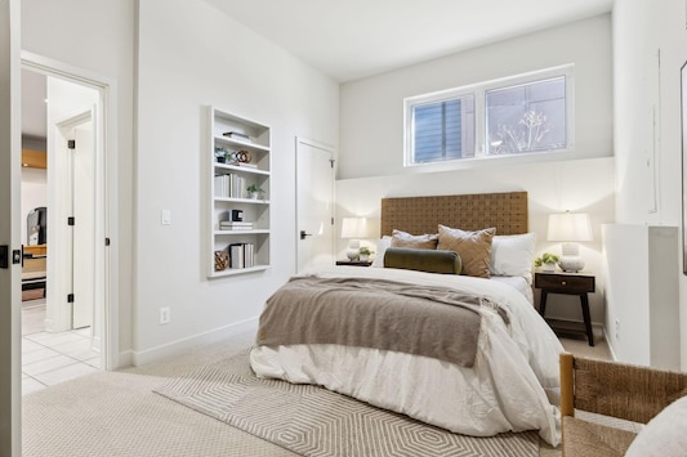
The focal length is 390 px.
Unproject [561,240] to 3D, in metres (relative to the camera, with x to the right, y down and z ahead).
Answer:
(1.99, 0.11, 3.58)

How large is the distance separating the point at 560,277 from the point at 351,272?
1859 mm

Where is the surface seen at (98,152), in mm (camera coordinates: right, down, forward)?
(-1781, -552, 2797)

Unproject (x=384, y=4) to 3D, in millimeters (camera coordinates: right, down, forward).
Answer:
(370, -2028, 3510)

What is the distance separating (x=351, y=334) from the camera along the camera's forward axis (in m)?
2.37

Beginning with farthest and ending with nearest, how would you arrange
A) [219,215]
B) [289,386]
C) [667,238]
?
[219,215] → [289,386] → [667,238]

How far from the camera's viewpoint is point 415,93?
4795 millimetres

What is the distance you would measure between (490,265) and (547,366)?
1.42 metres

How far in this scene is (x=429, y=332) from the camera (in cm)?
210

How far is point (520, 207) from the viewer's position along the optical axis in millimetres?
3979

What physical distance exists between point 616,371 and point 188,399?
85.7 inches

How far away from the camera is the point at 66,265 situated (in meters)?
3.81

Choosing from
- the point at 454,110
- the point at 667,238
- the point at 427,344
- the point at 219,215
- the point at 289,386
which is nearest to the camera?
the point at 667,238

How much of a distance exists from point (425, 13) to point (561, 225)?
234cm

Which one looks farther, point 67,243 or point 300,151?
point 300,151

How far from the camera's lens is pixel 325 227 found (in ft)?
16.8

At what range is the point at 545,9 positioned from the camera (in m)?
3.62

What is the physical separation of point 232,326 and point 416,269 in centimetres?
183

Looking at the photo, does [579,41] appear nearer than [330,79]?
Yes

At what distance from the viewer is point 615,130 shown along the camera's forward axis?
11.8 feet

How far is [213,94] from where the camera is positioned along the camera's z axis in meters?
3.55

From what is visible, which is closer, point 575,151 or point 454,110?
point 575,151

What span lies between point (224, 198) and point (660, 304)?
318cm
